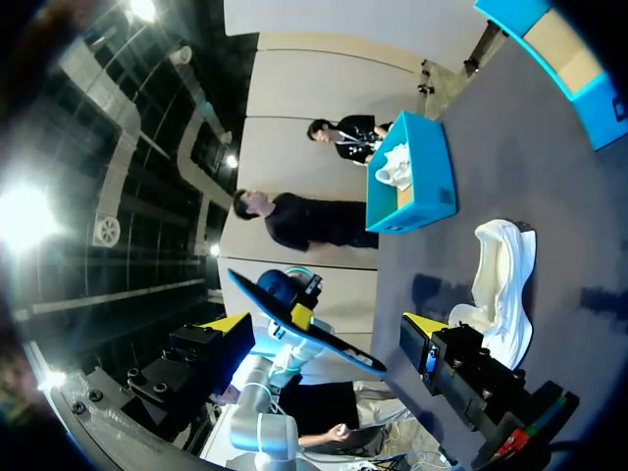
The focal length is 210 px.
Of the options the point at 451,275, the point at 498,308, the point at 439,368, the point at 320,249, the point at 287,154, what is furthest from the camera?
the point at 287,154

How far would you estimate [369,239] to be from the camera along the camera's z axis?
1.742 m

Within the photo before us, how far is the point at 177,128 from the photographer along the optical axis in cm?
289.2

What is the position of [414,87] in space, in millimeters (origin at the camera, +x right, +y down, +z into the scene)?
(978, -1727, 1696)

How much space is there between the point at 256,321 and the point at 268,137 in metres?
1.866

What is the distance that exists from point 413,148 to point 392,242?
479 millimetres

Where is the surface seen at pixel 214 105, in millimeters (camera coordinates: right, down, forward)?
(-2531, -3044, 3373)

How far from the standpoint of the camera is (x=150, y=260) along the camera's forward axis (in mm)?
3144

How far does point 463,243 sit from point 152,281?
16.643 ft

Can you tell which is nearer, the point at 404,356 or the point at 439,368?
the point at 439,368

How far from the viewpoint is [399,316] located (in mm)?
722

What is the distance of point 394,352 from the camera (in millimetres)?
702

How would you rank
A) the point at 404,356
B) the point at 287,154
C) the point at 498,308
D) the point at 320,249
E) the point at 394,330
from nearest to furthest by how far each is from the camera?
the point at 498,308
the point at 404,356
the point at 394,330
the point at 320,249
the point at 287,154

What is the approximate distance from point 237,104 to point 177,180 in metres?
2.313

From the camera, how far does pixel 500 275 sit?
0.277 metres

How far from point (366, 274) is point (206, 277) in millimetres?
5254

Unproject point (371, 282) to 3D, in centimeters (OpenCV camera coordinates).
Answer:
(39.6, 36.8, 181.7)

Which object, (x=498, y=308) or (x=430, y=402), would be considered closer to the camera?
(x=498, y=308)

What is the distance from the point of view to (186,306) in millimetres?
4406

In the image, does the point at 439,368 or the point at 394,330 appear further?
the point at 394,330

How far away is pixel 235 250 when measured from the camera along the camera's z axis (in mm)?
1670

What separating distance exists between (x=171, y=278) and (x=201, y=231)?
1.529 m

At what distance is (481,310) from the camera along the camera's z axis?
0.250m
